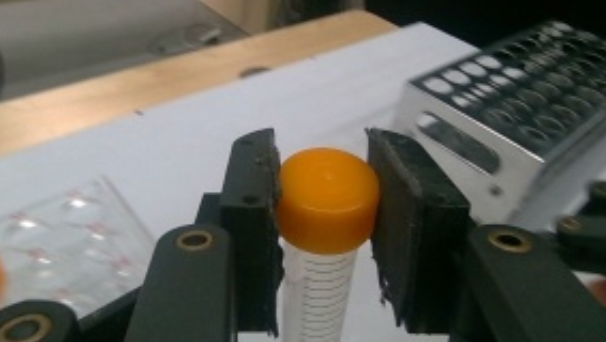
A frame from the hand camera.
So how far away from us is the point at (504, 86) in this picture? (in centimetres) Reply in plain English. The range from the camera to the point at (504, 86) is 34.2 centimetres.
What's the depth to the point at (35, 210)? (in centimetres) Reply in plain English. From where the picture was taken, the point at (35, 210) is about 20.0 centimetres away.
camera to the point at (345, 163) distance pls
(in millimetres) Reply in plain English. The point at (345, 163) appears at a camera distance of 106 millimetres.
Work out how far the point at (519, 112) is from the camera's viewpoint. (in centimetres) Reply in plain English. In this image, the depth of the point at (519, 112) is roughly 31.7 centimetres.
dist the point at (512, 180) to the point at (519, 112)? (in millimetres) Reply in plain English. From the point at (512, 180) to the point at (519, 112) it is 51 millimetres.
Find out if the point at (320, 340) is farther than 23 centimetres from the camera no
